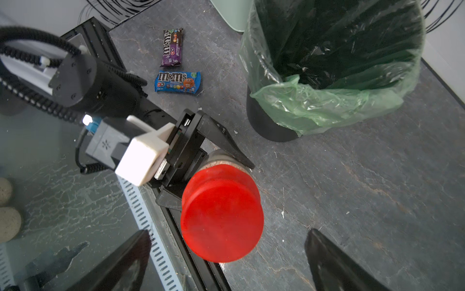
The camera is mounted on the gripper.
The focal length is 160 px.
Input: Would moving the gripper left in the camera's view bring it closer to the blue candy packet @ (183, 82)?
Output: Yes
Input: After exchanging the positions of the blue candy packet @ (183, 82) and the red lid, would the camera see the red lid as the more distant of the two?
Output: Yes
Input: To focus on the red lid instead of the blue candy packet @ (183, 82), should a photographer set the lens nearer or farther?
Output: Nearer
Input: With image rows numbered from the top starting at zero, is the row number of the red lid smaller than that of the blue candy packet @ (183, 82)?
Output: No
